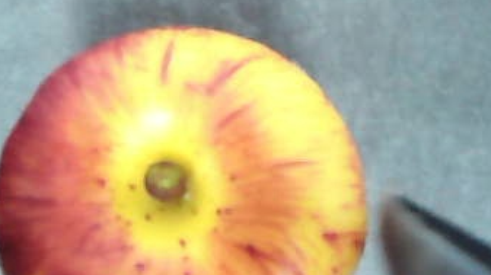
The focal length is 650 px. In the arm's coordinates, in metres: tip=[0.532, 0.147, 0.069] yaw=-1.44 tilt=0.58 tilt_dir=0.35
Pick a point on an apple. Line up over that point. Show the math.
Apple: pixel (179, 204)
Going straight down, the gripper lands at: (167, 208)
Offset right in the picture ≈ 0.005 m
Offset up in the picture ≈ 0.001 m
Picture right, in the arm's axes = (cos(yaw), sin(yaw)) = (cos(-1.44), sin(-1.44)) = (0.130, -0.991)
Picture up, in the arm's axes = (-sin(yaw), cos(yaw)) = (0.991, 0.130)
Move = offset right · picture right + offset up · picture up = 0.005 · (0.130, -0.991) + 0.001 · (0.991, 0.130) = (0.002, -0.005) m
Target = tip + move = (0.532, 0.147) + (0.002, -0.005) = (0.534, 0.142) m
Length of the move = √(0.002² + (-0.005)²) = 0.005 m
Lined up already (within 0.02 m)? 0.005 < 0.02, so yes
